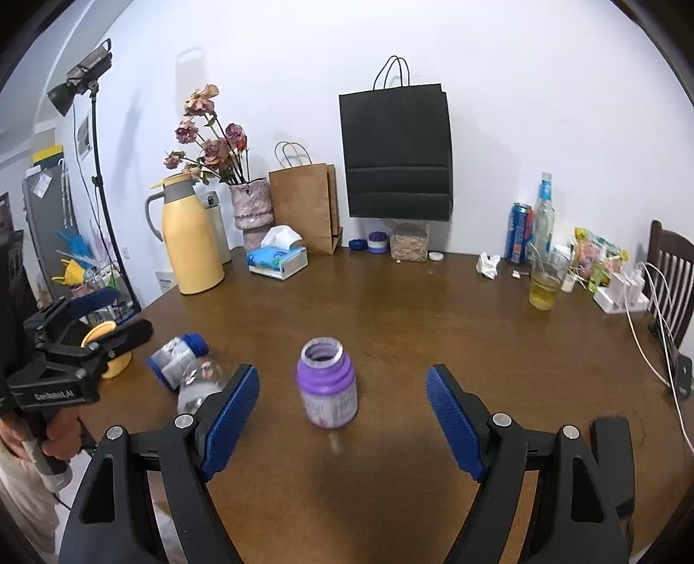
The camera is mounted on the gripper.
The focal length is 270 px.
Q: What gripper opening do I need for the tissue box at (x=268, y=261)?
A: 78 mm
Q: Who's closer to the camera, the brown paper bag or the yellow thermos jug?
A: The yellow thermos jug
